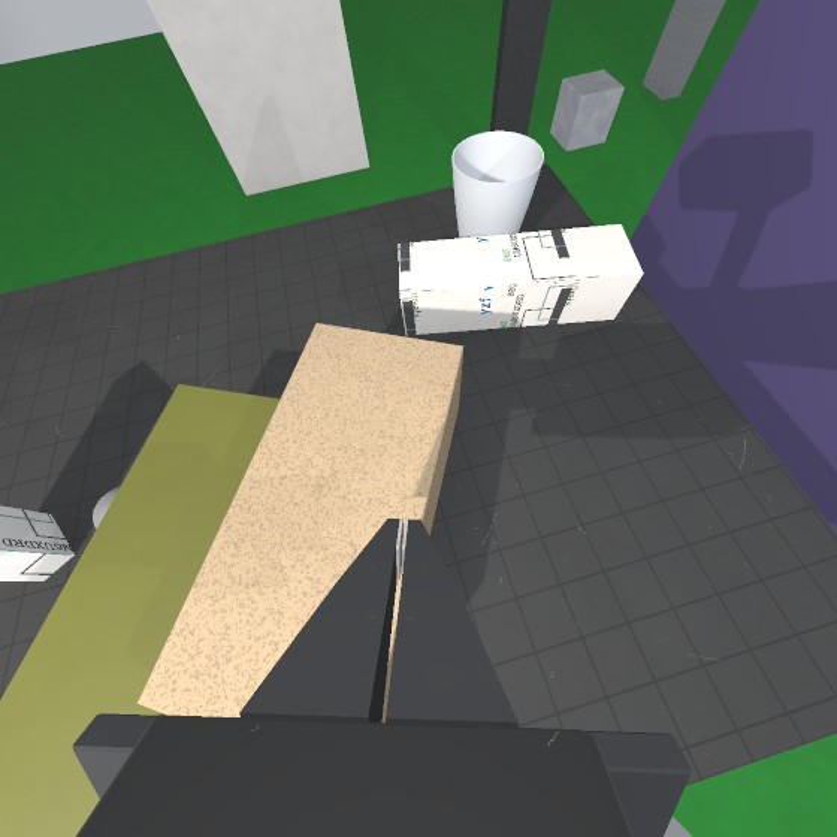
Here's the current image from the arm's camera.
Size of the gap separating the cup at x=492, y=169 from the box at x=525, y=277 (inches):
0.3in
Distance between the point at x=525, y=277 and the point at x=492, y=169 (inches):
5.0in
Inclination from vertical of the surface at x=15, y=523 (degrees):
0°
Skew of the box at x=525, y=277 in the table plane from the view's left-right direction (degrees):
2°
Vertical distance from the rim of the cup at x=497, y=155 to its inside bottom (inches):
3.6in
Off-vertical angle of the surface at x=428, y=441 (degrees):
90°
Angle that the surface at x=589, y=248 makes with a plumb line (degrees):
90°
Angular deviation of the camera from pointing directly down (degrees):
26°
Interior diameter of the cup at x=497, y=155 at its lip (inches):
2.8in
